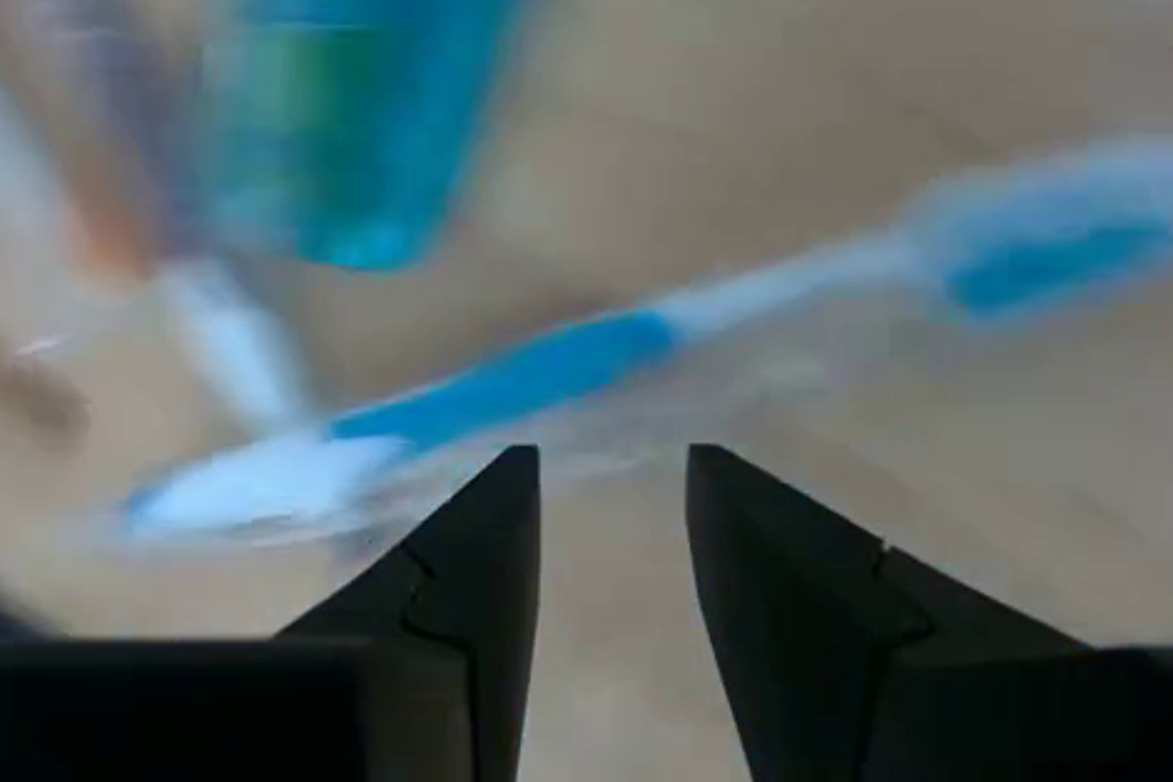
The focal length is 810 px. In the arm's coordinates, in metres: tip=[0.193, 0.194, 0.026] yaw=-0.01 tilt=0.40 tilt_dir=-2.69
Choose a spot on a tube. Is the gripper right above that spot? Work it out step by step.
Tube: at (369, 88)
Going straight down, the gripper lands at: (659, 371)
Offset right in the image ≈ -0.047 m
Offset up in the image ≈ 0.042 m
Image right, in the arm's axes = (cos(yaw), sin(yaw)) = (cos(-0.01), sin(-0.01)) = (1.000, -0.010)
Image up, in the arm's axes = (-sin(yaw), cos(yaw)) = (0.010, 1.000)
Move = offset right · image right + offset up · image up = -0.047 · (1.000, -0.010) + 0.042 · (0.010, 1.000) = (-0.047, 0.042) m
Goal = tip + move = (0.193, 0.194) + (-0.047, 0.042) = (0.146, 0.236) m
Length of the move = √((-0.047)² + 0.042²) = 0.063 m
Lined up (within 0.02 m)? 0.063 ≥ 0.02, so no
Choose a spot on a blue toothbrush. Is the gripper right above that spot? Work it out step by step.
Blue toothbrush: at (586, 359)
Going straight down, the gripper lands at: (659, 371)
Offset right in the image ≈ -0.012 m
Offset up in the image ≈ 0.000 m
Image right, in the arm's axes = (cos(yaw), sin(yaw)) = (cos(-0.01), sin(-0.01)) = (1.000, -0.010)
Image up, in the arm's axes = (-sin(yaw), cos(yaw)) = (0.010, 1.000)
Move = offset right · image right + offset up · image up = -0.012 · (1.000, -0.010) + 0.000 · (0.010, 1.000) = (-0.012, 0.000) m
Goal = tip + move = (0.193, 0.194) + (-0.012, 0.000) = (0.181, 0.194) m
Length of the move = √((-0.012)² + 0.000²) = 0.012 m
Lined up (within 0.02 m)? 0.012 < 0.02, so yes
